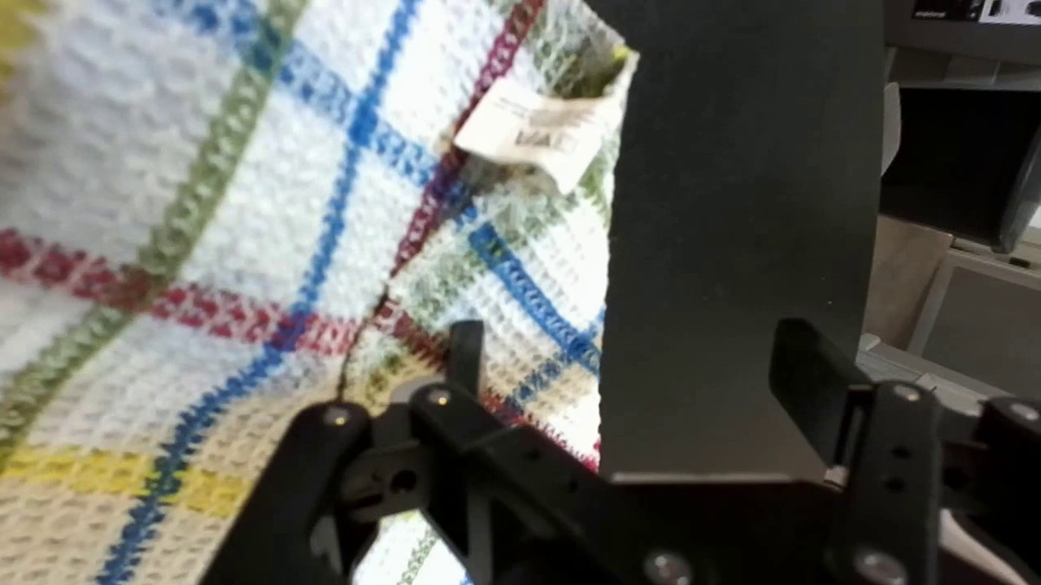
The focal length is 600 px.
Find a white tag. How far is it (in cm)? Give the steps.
Pixel: (536, 134)
Endpoints: (482, 99), (597, 150)
Apparent size = sqrt((597 - 482)**2 + (150 - 99)**2) = 126 px
Real size ~ 3.0 cm
Depth = focal length * real size / apparent size = 600 * 3.0 / 126 = 14.3 cm
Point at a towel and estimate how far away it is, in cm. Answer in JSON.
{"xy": [268, 162], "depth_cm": 10.6}
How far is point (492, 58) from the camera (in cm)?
14.0
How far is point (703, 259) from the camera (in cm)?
23.8
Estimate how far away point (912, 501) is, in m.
0.08
